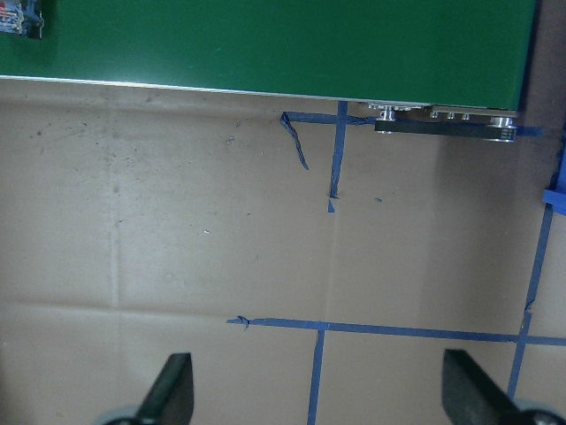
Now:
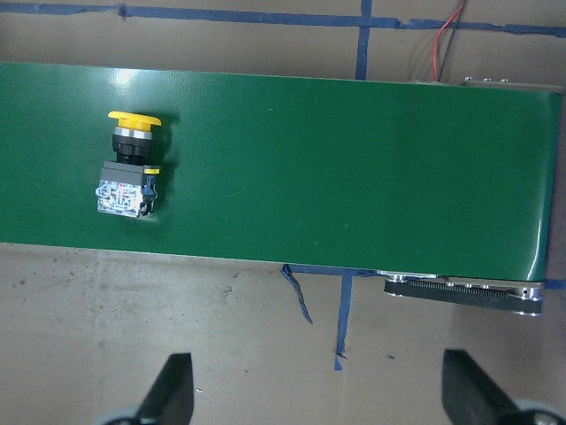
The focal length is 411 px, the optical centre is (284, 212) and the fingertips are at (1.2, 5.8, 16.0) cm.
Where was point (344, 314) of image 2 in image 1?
[337, 160]
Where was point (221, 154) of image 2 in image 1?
out of view
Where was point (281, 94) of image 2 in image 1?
out of view
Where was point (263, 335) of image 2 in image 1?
[263, 180]
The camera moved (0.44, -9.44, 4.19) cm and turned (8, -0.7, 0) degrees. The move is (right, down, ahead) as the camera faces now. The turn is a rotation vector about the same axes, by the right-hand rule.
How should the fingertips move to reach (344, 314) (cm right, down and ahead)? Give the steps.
Same point in image 1: (337, 160)
Lens distortion: small
Corrected for the turn = (337, 160) rotated by (-8, 0.7, 0) degrees = (342, 218)
Shift in y = 218 - 314 = -96 px
Pixels from centre = 218 - 212 = 6 px
Depth = (focal length · move down - pixels from centre · move ahead) / shift = (411 · (-9.44) - 6 · 4.19) / (-96) = (-3879.84 - 25.14) / (-96) = -3904.98 / (-96) = 40.7 cm
Right of the camera = (x - centre x) · depth / focal length = (344 - 284) · 40.7 / 411 = 5.9 cm
Down from the camera = (y - centre y) · depth / focal length = (314 - 212) · 40.7 / 411 = 10.1 cm
Offset = (right, down, depth) - fingertips = (5.9, 10.1, 40.7) - (1.2, 5.8, 16.0) = (4.7, 4.3, 24.7) cm
Between the fingers? no
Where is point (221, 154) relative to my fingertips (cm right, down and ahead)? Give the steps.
Same point in image 1: out of view, so can't triangulate
Depth by eye ≈ 33.5 cm
Right of the camera = (x - centre x) · depth / focal length = (221 - 284) · 33.5 / 411 = -5.1 cm
Down from the camera = (y - centre y) · depth / focal length = (154 - 212) · 33.5 / 411 = -4.7 cm
Offset = (right, down, depth) - fingertips = (-5.1, -4.7, 33.5) - (1.2, 5.8, 16.0) = (-6.3, -10.5, 17.5) cm
Between the fingers? no
